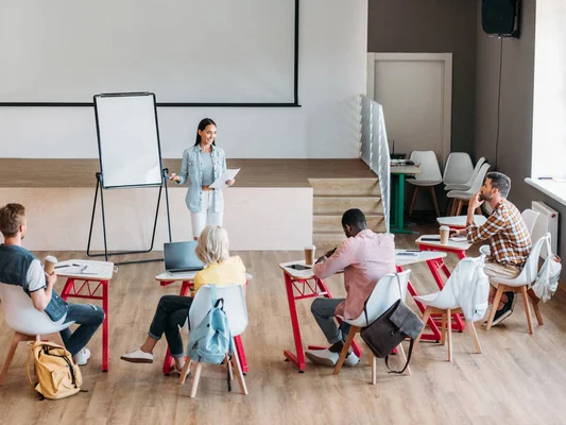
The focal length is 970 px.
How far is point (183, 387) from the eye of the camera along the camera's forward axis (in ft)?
19.8

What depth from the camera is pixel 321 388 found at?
19.9 feet

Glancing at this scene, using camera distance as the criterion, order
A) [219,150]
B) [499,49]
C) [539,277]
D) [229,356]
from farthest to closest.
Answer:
[499,49]
[219,150]
[539,277]
[229,356]

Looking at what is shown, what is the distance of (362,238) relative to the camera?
5.98 meters

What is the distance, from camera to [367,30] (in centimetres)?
1228

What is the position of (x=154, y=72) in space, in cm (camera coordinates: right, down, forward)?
(-158, -171, 1183)

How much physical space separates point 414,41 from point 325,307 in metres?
6.82

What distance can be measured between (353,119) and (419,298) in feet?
18.9

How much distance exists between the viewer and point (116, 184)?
362 inches

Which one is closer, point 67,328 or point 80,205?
point 67,328

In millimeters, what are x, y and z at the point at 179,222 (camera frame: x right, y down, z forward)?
(-1066, 104, 9988)

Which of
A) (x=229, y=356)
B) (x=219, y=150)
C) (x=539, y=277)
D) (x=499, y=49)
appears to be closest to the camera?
(x=229, y=356)

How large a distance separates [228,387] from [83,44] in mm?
6890

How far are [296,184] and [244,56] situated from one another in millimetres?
2393

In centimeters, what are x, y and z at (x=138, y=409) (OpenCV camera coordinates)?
(-85, 116, 570)

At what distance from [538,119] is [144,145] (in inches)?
153

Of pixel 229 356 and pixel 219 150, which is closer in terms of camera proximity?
pixel 229 356

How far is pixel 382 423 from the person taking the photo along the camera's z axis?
18.1 feet

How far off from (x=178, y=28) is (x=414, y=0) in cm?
300

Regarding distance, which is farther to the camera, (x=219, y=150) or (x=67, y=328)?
(x=219, y=150)

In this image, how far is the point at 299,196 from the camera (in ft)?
32.8

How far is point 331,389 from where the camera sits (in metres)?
6.04

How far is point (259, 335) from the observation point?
7.14 metres
